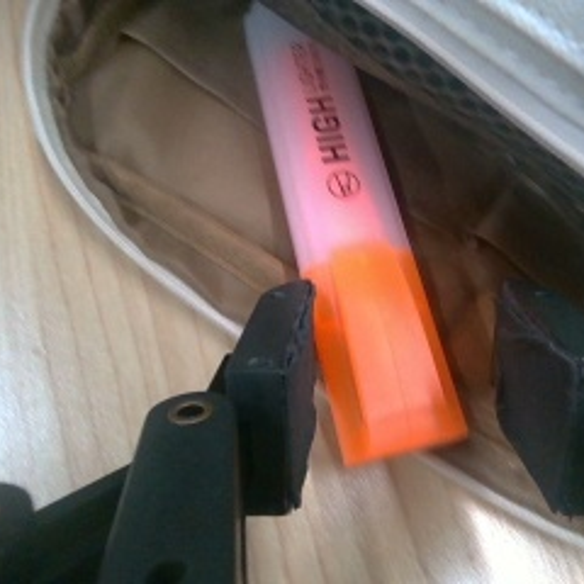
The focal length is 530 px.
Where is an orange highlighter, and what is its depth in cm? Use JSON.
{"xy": [397, 414], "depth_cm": 9.9}
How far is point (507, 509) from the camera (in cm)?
11.7
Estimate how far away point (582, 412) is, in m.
0.07
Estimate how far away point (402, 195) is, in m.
0.14
